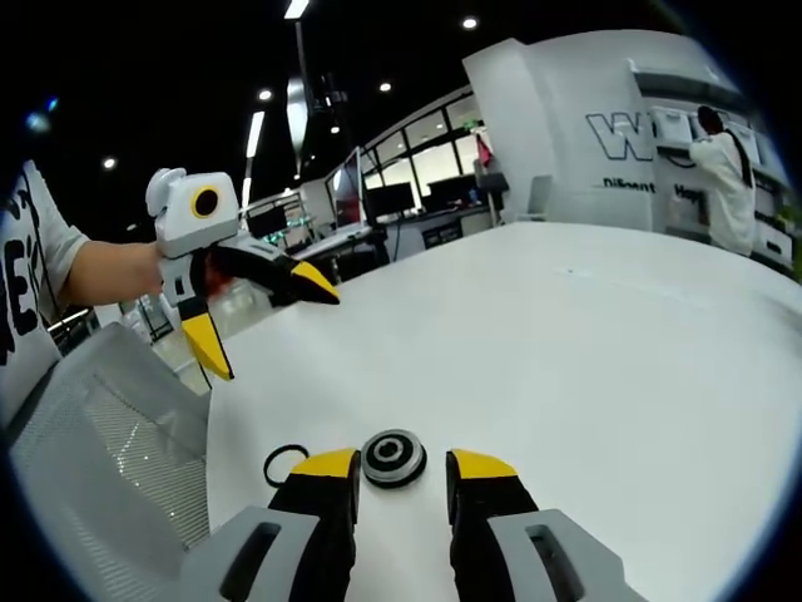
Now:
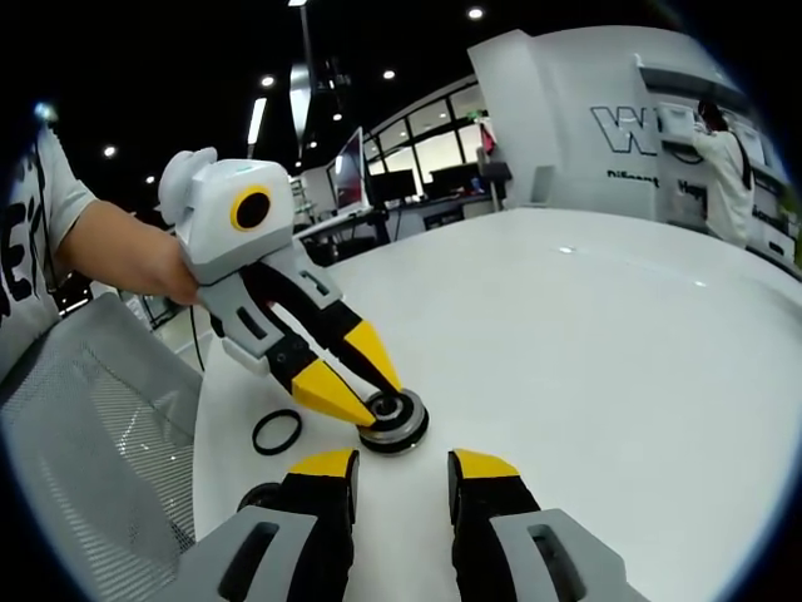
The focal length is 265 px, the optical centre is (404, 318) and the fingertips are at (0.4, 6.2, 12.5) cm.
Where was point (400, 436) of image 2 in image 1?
[400, 475]
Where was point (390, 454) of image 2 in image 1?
[391, 489]
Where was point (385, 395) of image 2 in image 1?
[387, 437]
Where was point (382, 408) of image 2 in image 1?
[384, 450]
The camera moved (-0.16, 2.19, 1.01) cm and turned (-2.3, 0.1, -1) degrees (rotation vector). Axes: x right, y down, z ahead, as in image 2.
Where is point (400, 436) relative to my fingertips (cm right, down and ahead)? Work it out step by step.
In image 1: (400, 475)
Lens distortion: too large to triangulate
Estimated depth ≈ 13.2 cm
Right of the camera ≈ -0.2 cm
Down from the camera ≈ 6.3 cm
Offset = (right, down, depth) - fingertips = (-0.2, 6.3, 13.2) - (0.4, 6.2, 12.5) = (-0.6, 0.1, 0.7) cm
Between the fingers? maybe
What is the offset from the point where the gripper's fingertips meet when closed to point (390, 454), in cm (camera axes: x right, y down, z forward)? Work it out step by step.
In image 1: (391, 489)
Lens distortion: too large to triangulate
Estimated depth ≈ 14.0 cm
Right of the camera ≈ -0.8 cm
Down from the camera ≈ 7.9 cm
Offset = (right, down, depth) - fingertips = (-0.8, 7.9, 14.0) - (0.4, 6.2, 12.5) = (-1.2, 1.7, 1.5) cm
Between the fingers? maybe
